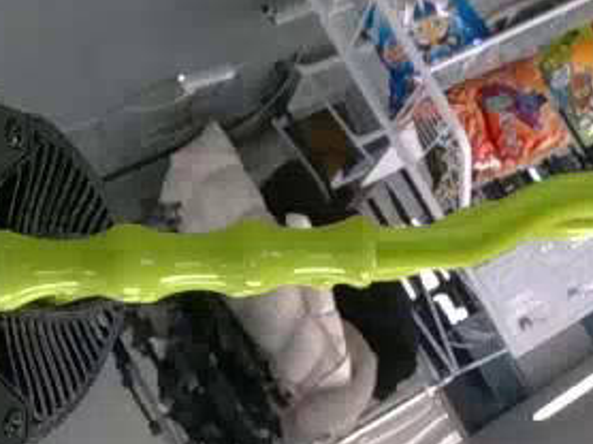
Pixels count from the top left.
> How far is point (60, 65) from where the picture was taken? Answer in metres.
It's about 2.839 metres away.
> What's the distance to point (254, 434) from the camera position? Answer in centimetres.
Approximately 323.8 centimetres.
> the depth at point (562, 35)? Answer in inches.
Maybe 69.4 inches.
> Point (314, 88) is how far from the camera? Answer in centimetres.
Maybe 394.7 centimetres.
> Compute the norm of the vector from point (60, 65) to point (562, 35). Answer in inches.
About 67.3 inches apart.
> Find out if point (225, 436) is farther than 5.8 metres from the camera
no
